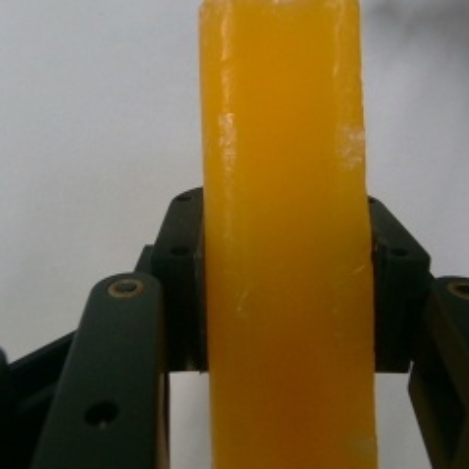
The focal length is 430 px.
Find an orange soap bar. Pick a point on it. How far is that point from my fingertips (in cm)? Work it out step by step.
Where the fingertips would meet: at (263, 216), depth: about 10.8 cm
Orange soap bar: at (286, 202), depth: about 8.0 cm
Ahead = object depth - fingertip depth = 8.0 - 10.8 = -2.8 cm
Right of the fingertips: about 0.3 cm
Down from the fingertips: about -0.1 cm
Total distance = sqrt(ahead^2 + right^2 + down^2) = sqrt((-2.8)^2 + 0.3^2 + (-0.1)^2) = 2.8 cm
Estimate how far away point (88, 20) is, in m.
0.177
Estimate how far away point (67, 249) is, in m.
0.168
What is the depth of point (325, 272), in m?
0.080
